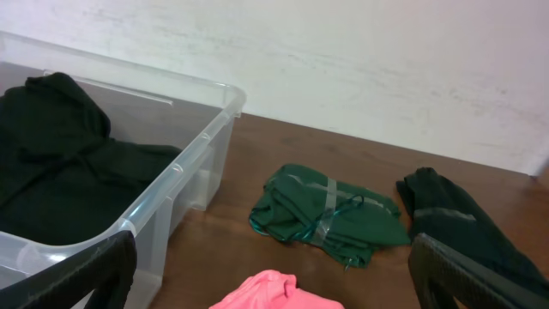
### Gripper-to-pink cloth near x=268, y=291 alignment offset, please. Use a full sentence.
Centering the claw on the pink cloth means moving it 0.4 cm left and 13.0 cm down.

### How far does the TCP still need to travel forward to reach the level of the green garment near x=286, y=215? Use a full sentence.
Along the tool axis, the green garment near x=286, y=215 sits beyond the tool tip by 18.5 cm.

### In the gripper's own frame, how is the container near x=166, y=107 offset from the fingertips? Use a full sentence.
The hand-frame displacement from the fingertips to the container near x=166, y=107 is 14.0 cm left, 2.6 cm down and 28.3 cm forward.

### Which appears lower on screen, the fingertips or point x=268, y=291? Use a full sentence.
In the picture, point x=268, y=291 appears lower than the fingertips.

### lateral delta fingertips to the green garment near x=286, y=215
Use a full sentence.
Lining my fingers up with the green garment near x=286, y=215 takes a sideways move of 1.6 cm right.

